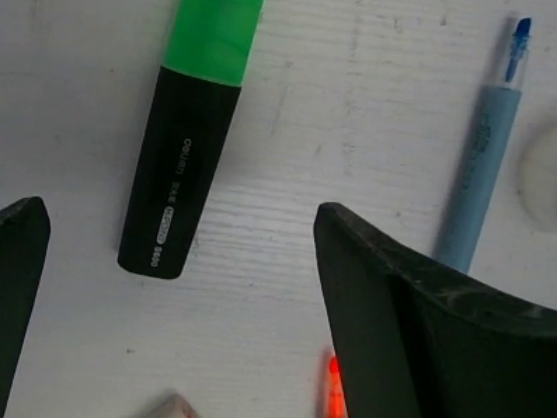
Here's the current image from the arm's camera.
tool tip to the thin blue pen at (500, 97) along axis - 58 millimeters.
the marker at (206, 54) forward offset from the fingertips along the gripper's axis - 52 millimeters.
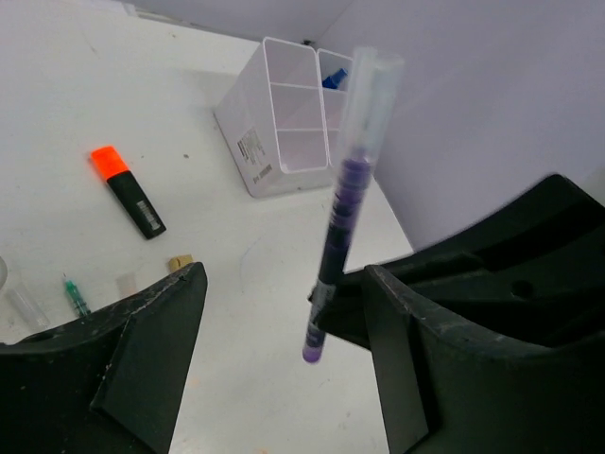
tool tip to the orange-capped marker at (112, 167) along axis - 204 millimeters.
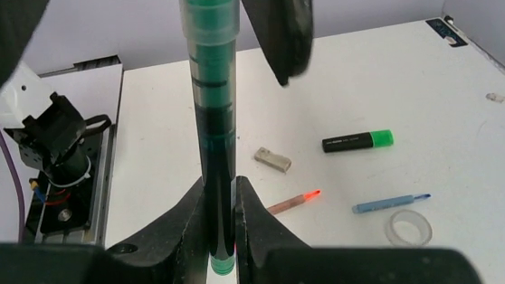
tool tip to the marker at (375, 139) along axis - 266 millimeters.
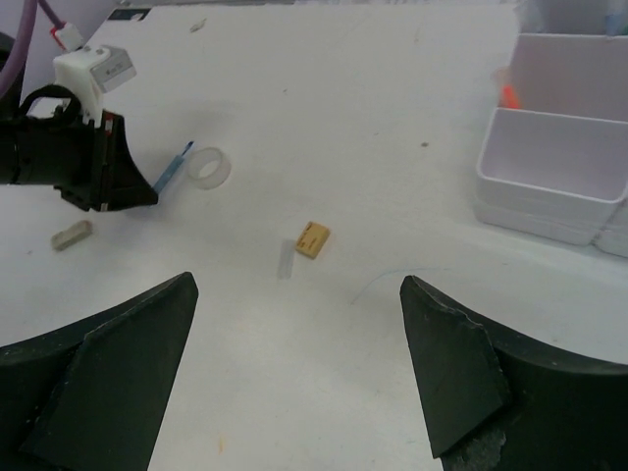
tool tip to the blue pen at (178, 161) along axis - 317 millimeters.
